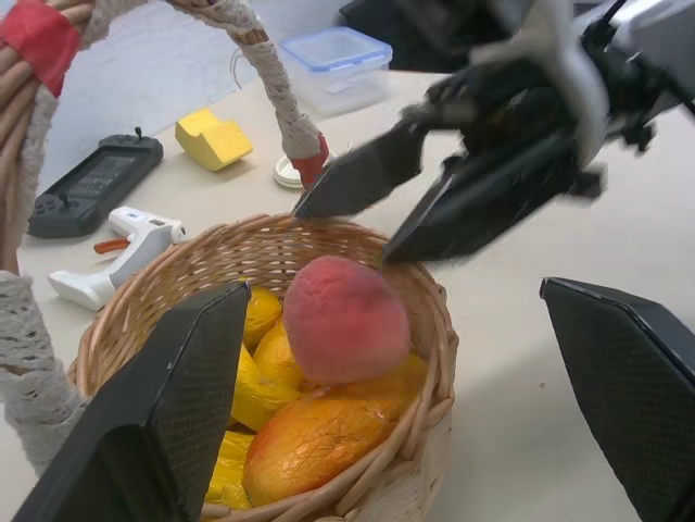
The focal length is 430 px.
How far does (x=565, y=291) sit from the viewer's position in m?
0.09

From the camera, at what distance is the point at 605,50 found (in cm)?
16.5

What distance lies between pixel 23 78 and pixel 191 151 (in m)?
0.56

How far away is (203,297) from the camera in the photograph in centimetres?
8.8

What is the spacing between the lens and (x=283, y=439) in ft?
0.60

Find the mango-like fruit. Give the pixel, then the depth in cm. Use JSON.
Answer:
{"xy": [321, 436], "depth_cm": 18.0}

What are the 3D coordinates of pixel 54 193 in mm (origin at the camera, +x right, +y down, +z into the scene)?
(-395, -92, 567)

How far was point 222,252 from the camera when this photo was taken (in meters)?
0.31

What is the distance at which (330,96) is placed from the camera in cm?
72.0

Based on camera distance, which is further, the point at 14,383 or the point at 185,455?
the point at 14,383

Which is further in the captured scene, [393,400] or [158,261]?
[158,261]

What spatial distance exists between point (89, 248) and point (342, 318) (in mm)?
438

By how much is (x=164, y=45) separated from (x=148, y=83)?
68mm

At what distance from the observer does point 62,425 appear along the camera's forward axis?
0.438 feet

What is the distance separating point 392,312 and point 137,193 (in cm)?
51.9

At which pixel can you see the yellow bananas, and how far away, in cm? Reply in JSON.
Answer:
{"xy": [252, 375], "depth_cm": 25.8}

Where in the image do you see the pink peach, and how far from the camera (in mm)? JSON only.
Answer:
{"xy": [345, 320], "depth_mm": 191}

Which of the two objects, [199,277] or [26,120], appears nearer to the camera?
[26,120]

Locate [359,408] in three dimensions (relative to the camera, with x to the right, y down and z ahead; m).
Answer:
(0.005, 0.066, 0.190)

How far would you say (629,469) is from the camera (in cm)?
7.2
